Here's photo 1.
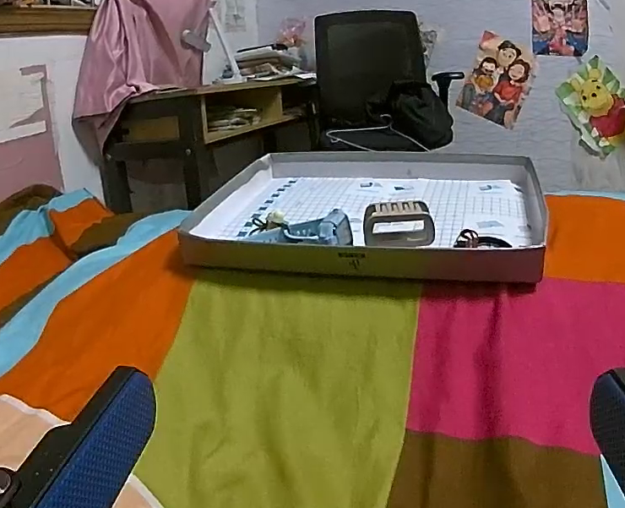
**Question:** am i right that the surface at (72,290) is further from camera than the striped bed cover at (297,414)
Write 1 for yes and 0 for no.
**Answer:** 1

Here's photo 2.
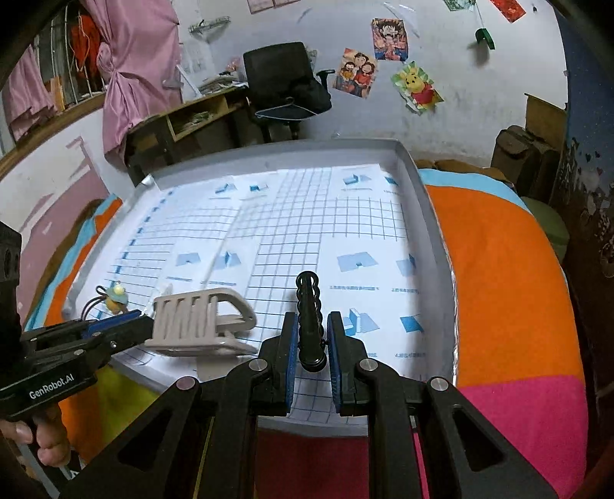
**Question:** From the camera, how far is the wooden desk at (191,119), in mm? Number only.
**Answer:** 898

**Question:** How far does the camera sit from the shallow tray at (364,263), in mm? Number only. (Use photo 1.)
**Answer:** 441

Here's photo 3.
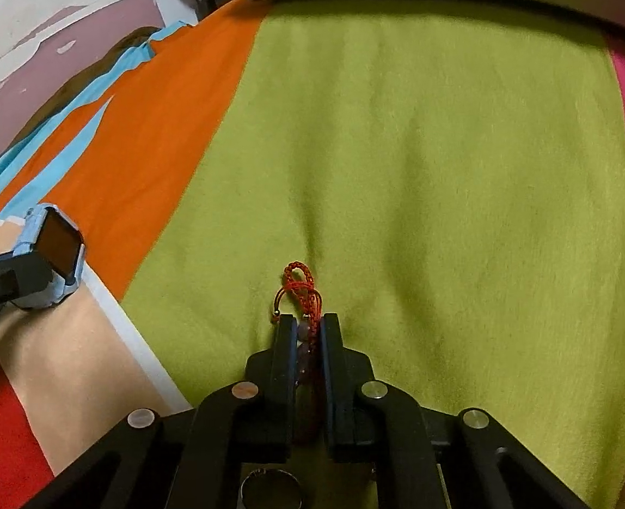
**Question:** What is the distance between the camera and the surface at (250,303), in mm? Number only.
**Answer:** 125

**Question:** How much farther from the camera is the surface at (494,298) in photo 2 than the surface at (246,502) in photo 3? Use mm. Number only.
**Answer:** 48

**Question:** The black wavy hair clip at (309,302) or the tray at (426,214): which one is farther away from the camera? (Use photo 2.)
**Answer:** tray

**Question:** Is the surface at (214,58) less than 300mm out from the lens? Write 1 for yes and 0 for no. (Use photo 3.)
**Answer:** 1

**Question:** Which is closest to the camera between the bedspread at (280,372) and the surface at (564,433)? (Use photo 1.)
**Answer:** surface at (564,433)

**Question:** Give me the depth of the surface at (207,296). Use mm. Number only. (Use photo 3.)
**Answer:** 127

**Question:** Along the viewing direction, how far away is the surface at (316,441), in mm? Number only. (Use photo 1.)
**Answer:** 366

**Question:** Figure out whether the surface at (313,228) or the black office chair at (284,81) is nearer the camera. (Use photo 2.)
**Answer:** surface at (313,228)

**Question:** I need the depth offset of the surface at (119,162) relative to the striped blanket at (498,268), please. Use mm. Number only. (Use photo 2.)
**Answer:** 665

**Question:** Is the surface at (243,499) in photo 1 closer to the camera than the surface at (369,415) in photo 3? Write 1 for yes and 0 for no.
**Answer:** 0

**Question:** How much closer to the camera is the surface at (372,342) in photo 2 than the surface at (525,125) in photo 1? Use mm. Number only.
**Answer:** 1968

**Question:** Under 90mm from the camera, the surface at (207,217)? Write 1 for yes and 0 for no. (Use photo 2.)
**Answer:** 0

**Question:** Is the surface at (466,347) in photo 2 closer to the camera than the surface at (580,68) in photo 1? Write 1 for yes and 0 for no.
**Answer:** 1

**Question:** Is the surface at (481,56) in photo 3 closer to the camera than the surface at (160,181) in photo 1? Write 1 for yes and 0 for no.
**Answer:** 1

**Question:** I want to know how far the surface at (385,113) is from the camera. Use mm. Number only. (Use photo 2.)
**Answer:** 1519

